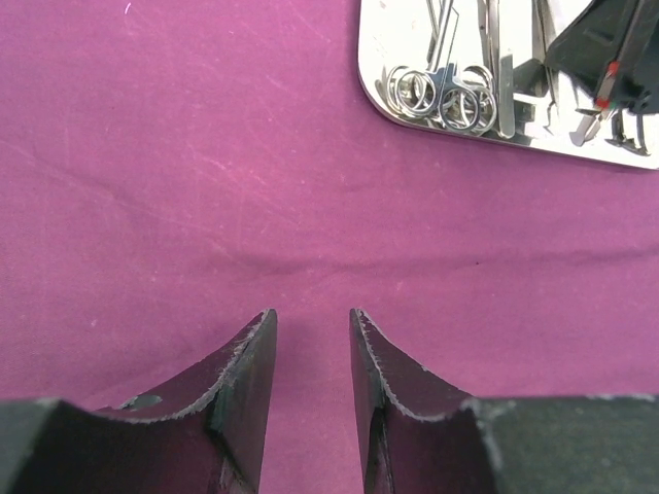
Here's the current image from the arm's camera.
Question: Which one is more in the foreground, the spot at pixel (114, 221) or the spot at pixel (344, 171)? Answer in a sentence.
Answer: The spot at pixel (114, 221) is closest.

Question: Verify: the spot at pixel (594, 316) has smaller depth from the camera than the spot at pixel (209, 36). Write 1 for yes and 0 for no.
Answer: 0

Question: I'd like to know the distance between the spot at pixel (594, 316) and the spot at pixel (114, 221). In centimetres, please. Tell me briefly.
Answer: Straight line: 28.1 cm.

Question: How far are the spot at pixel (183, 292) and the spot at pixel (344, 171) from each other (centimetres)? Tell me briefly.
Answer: About 10.3 cm, straight-line.

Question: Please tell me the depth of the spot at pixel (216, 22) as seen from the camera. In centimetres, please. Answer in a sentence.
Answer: It's about 20.9 cm away.

